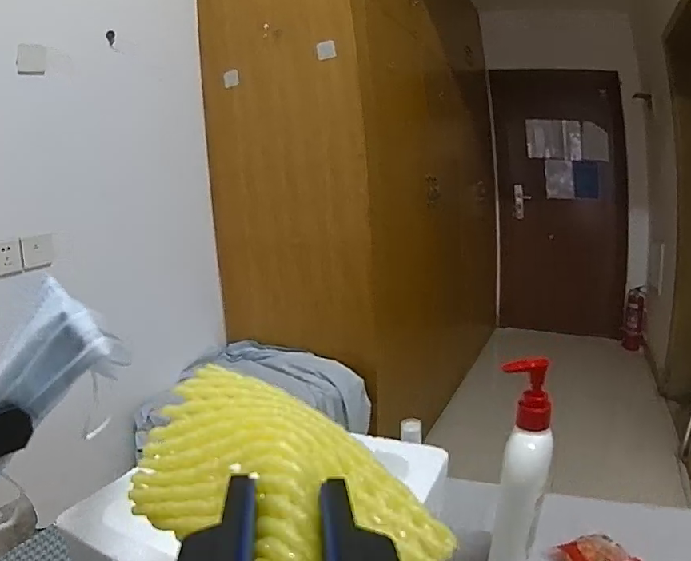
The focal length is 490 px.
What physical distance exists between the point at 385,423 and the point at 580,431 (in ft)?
3.605

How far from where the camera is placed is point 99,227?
1.253m

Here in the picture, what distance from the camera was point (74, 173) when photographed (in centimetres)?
116.9

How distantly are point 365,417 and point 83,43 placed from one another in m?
1.432

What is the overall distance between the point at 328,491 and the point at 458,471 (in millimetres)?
1922

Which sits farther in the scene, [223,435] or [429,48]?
[429,48]

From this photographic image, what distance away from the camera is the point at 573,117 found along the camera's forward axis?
329.7cm

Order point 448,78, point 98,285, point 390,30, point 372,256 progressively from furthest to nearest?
1. point 448,78
2. point 390,30
3. point 372,256
4. point 98,285

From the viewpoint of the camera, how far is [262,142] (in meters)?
1.555

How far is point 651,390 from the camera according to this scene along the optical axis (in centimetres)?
247.4

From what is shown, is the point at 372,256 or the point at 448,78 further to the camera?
the point at 448,78

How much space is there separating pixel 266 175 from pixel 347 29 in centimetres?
54.6

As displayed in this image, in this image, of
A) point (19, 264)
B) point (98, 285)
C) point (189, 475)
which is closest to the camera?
point (189, 475)

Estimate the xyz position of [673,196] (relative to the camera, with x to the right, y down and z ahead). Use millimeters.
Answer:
(1888, -566, 2338)

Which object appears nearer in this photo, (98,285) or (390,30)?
(98,285)

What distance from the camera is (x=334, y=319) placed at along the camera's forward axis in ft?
5.142

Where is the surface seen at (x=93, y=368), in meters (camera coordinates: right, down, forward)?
(-0.097, 0.032, 0.170)

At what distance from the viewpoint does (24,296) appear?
40.72 inches

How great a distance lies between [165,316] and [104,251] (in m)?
0.318

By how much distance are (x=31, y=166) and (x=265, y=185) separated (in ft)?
2.464

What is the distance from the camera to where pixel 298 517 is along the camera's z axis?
4.25 inches

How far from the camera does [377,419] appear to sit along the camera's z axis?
5.179ft

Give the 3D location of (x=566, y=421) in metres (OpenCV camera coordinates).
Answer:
(1.115, 0.649, 2.187)
